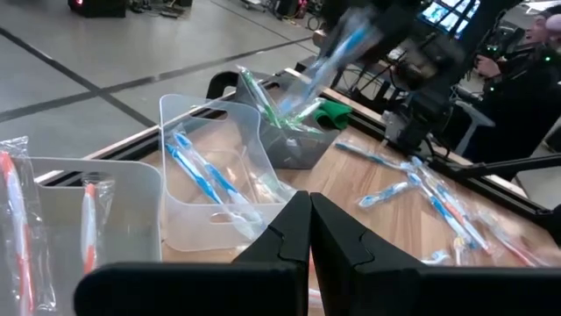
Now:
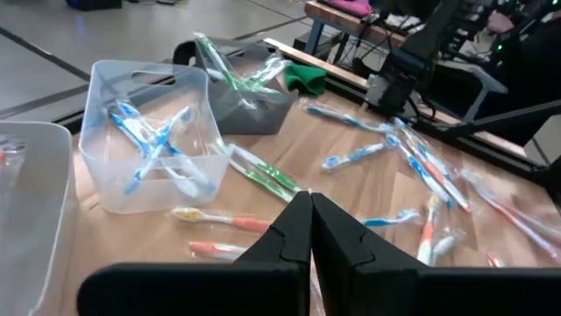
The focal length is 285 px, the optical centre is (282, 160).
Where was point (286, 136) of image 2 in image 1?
[320, 171]
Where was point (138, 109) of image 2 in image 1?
[190, 140]
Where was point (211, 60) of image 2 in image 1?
[254, 94]
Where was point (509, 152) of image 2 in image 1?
[516, 194]
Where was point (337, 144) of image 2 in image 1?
[366, 181]
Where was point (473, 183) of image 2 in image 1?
[489, 224]
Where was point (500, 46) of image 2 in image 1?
[492, 88]
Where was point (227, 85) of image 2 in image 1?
[268, 120]
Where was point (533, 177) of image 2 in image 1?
[537, 220]
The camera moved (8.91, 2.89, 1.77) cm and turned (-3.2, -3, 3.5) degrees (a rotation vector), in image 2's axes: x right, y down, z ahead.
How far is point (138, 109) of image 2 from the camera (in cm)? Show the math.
Match in image 1: (190, 140)
Lens distortion: small
Without the rotation = (190, 140) rotated by (3.2, 3, -3.5) degrees = (204, 130)
Disparity in x = 204 − 138 = 66 px
Pixels from centre = 204 − 282 = -78 px
Depth = (focal length × move right − pixels from centre × move ahead) ÷ disparity = (285 × 8.91 − (-78) × 1.77) ÷ 66 = (2539.35 − (-138.06)) ÷ 66 = 2677.41 ÷ 66 = 40.6 cm
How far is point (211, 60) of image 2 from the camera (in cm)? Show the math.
Match in image 1: (254, 94)
Lens distortion: small
Without the rotation = (254, 94) rotated by (3.2, 3, -3.5) degrees = (264, 79)
Disparity in x = 264 − 211 = 53 px
Pixels from centre = 264 − 282 = -18 px
Depth = (focal length × move right − pixels from centre × move ahead) ÷ disparity = (285 × 8.91 − (-18) × 1.77) ÷ 53 = (2539.35 − (-31.86)) ÷ 53 = 2571.21 ÷ 53 = 48.5 cm
